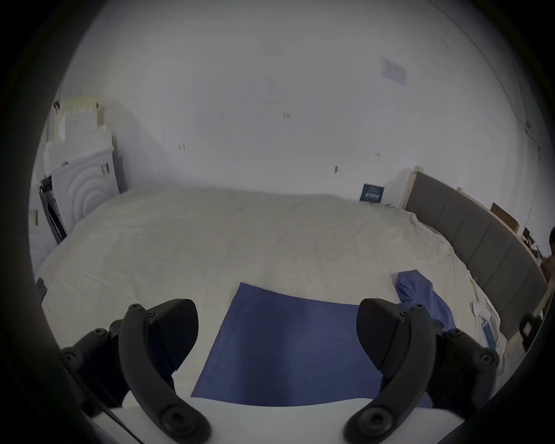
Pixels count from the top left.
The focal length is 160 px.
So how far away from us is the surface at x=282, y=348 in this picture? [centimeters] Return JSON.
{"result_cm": 24.9}
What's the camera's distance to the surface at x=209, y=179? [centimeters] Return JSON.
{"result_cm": 96.3}
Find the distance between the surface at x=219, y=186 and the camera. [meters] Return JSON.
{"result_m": 0.987}
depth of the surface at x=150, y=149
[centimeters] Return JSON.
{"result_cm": 83.3}
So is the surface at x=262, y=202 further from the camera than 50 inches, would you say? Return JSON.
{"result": false}
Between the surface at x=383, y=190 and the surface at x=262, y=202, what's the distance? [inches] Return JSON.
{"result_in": 33.6}
